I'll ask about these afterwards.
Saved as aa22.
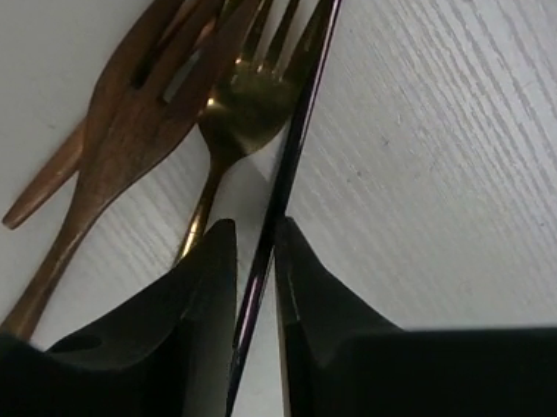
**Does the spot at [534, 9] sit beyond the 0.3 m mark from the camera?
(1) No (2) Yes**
1

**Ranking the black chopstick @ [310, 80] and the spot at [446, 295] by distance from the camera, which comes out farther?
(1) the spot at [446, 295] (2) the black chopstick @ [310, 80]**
1

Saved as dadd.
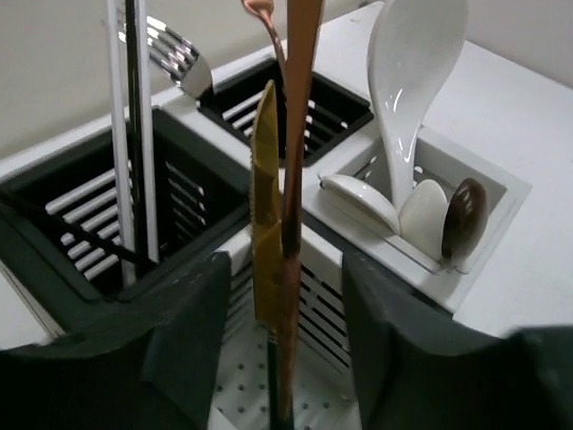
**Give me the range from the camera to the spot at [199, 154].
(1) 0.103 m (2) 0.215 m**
2

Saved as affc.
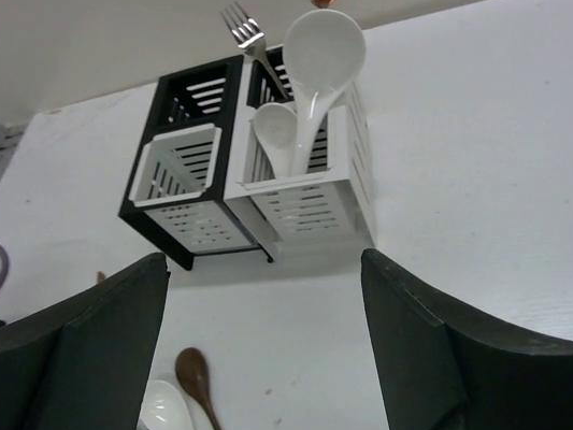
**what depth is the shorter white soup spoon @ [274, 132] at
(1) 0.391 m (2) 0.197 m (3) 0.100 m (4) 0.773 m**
1

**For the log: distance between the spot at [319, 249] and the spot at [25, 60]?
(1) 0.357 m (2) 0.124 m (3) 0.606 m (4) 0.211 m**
3

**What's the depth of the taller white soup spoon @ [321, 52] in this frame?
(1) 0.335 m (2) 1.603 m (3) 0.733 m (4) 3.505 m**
1

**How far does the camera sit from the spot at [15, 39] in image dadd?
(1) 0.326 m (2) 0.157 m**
1

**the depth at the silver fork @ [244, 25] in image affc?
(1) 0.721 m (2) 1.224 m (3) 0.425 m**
3

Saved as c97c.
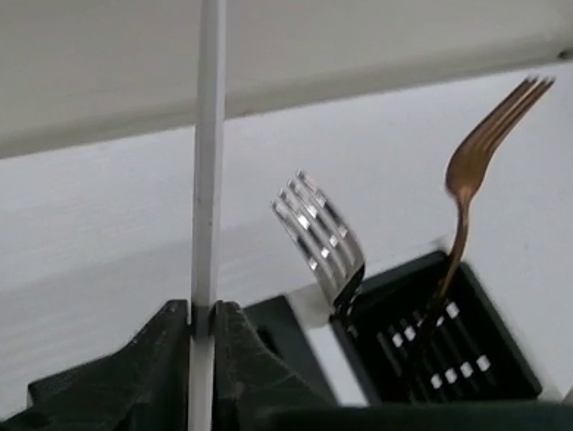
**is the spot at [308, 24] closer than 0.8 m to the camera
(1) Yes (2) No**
1

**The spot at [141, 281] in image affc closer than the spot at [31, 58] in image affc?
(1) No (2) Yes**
2

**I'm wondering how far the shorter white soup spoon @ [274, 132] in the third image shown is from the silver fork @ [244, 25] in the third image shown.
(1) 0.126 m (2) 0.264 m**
1

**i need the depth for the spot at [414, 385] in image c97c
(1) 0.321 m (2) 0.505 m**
1

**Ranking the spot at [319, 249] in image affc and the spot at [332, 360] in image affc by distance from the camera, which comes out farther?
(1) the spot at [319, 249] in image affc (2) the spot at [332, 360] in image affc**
1

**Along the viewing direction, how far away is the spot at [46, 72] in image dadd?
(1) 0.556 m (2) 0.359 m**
2

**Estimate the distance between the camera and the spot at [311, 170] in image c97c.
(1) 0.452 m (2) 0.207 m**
1

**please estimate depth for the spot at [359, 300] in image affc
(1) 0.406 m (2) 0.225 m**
1

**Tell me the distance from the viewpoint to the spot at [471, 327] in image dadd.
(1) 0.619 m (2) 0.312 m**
2

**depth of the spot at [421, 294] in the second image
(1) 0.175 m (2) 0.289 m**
1

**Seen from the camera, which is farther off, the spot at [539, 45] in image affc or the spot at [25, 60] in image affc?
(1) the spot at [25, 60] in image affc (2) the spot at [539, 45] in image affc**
1

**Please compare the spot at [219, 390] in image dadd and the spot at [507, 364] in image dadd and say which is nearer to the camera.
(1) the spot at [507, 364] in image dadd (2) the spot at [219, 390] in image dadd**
1

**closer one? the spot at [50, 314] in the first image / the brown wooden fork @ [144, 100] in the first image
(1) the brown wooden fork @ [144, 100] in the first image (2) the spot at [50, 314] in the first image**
1

